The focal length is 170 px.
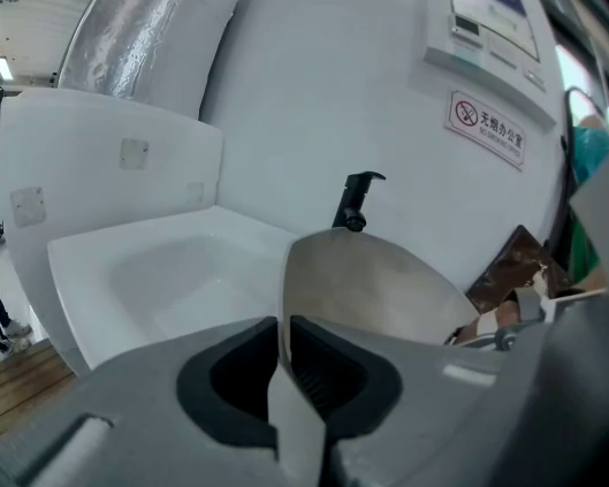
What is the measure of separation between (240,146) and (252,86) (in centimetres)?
18.2

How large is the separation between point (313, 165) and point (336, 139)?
8.1cm

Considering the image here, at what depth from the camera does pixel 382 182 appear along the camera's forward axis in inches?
14.69

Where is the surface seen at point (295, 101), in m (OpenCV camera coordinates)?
(-0.015, -0.356, 0.360)

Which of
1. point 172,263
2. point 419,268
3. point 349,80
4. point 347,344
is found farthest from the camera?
point 349,80

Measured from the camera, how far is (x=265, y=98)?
0.370m

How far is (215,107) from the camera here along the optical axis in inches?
15.82

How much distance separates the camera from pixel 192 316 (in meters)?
0.238

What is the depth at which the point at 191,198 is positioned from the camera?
1.284 feet

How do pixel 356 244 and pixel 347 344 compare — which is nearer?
pixel 347 344

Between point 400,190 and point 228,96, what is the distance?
21.35 inches

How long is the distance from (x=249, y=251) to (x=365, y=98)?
1.434ft

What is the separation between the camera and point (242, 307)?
0.303m

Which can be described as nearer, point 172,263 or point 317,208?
point 172,263

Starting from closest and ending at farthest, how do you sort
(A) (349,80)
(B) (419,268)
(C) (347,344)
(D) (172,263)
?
(C) (347,344) < (D) (172,263) < (B) (419,268) < (A) (349,80)

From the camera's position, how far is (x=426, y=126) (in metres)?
0.312

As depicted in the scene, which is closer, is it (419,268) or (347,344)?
(347,344)

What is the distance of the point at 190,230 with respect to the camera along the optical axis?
0.977ft

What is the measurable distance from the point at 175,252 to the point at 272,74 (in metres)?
0.507

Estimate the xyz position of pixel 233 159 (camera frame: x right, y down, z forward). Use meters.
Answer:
(-0.200, -0.240, 0.436)

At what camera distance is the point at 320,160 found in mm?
391

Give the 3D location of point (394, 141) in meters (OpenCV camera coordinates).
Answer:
(0.209, -0.228, 0.341)

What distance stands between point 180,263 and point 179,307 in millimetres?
77
